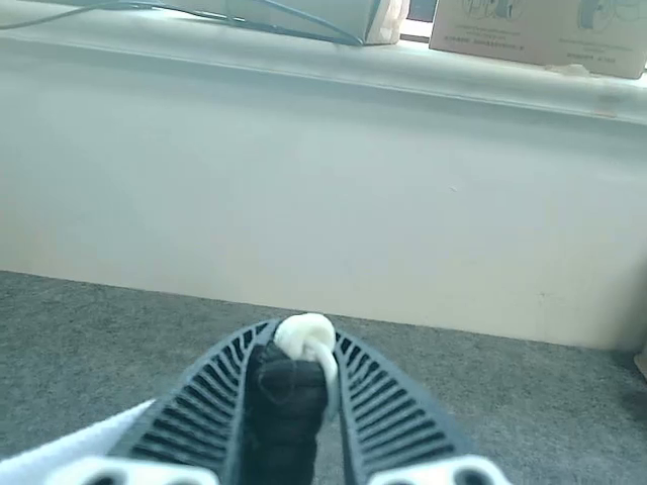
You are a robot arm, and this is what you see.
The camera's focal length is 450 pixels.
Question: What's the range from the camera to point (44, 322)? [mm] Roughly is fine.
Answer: 382 millimeters

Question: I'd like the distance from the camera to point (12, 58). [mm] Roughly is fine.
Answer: 367 millimeters

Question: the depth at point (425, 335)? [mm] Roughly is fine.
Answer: 417 millimeters

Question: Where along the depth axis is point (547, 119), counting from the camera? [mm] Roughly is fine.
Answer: 389 millimeters

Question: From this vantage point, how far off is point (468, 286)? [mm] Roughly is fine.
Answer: 480 millimeters

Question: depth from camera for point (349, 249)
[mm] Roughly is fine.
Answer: 461 millimeters

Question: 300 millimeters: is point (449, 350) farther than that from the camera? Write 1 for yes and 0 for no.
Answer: 1

